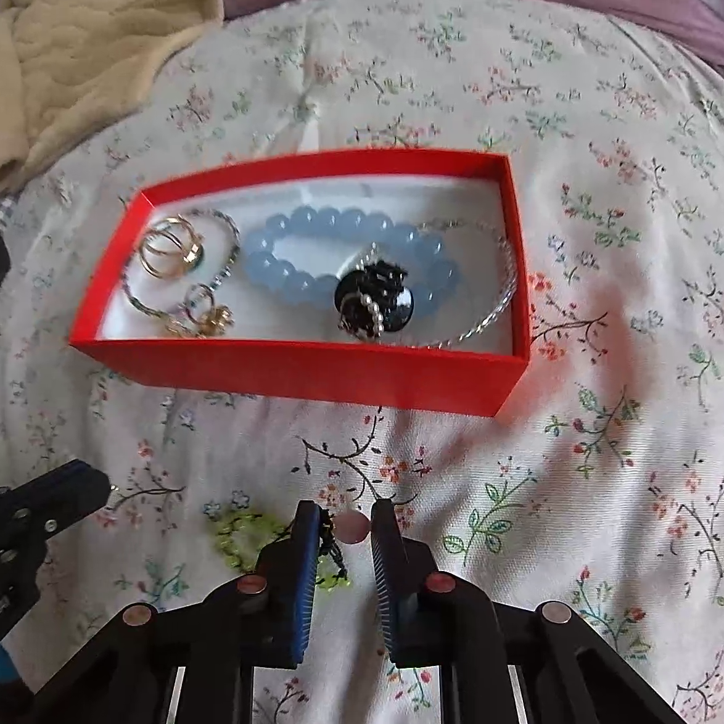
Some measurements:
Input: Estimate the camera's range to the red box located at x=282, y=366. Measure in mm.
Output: 127 mm
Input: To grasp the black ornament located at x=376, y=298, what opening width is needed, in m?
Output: 0.022 m
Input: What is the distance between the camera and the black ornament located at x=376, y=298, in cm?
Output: 10.6 cm
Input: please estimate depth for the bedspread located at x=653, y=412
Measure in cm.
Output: 12.2 cm
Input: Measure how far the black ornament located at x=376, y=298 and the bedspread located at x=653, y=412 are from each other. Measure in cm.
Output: 12.6 cm
